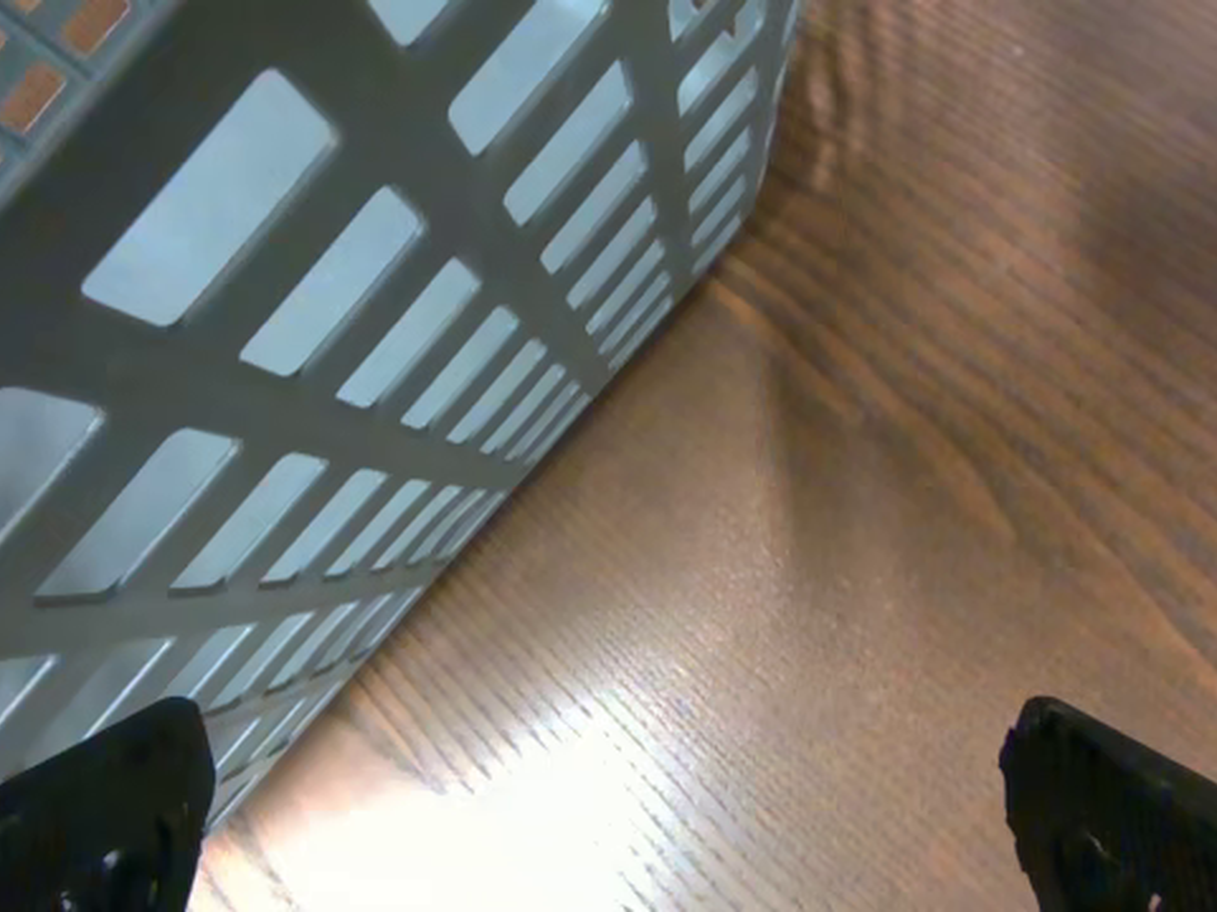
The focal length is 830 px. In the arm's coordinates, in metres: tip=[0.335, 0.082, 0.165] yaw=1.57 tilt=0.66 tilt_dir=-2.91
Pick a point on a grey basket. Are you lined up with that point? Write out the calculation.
Grey basket: pixel (394, 264)
Where the gripper would land if lowered vertically: (692, 661)
Error right in the picture ≈ -0.025 m
Error up in the picture ≈ 0.059 m
Picture right, in the arm's axes = (cos(yaw), sin(yaw)) = (cos(1.57), sin(1.57)) = (0.001, 1.000)
Picture up, in the arm's axes = (-sin(yaw), cos(yaw)) = (-1.000, 0.001)
Move = error right * picture right + error up * picture up = -0.025 * (0.001, 1.000) + 0.059 * (-1.000, 0.001) = (-0.059, -0.025) m
Target = tip + move = (0.335, 0.082) + (-0.059, -0.025) = (0.276, 0.057) m
Distance to move = sqrt((-0.059)^2 + (-0.025)^2) = 0.064 m
Lined up (within 0.02 m)? 0.064 >= 0.02, so no
